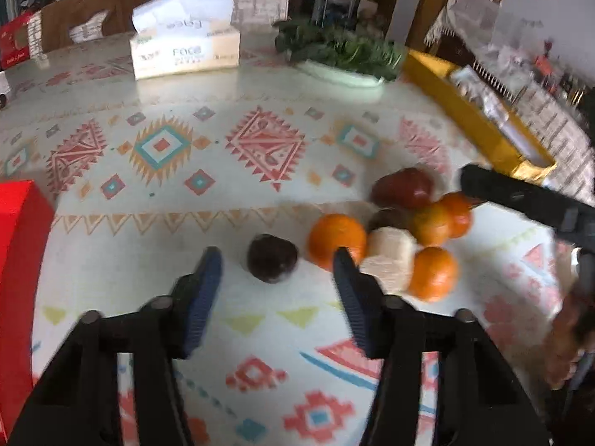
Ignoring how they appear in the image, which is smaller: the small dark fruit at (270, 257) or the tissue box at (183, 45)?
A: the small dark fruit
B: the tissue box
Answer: A
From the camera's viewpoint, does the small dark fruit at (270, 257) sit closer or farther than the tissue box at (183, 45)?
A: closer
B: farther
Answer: A
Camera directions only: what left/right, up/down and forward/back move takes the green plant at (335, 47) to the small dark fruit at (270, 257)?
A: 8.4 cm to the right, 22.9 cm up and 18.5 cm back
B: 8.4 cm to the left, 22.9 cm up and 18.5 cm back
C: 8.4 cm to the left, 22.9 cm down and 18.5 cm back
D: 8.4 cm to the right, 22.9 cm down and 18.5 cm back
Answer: C
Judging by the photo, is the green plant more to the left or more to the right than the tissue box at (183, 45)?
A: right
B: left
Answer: A
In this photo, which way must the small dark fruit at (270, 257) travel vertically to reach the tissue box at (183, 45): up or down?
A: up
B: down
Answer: A
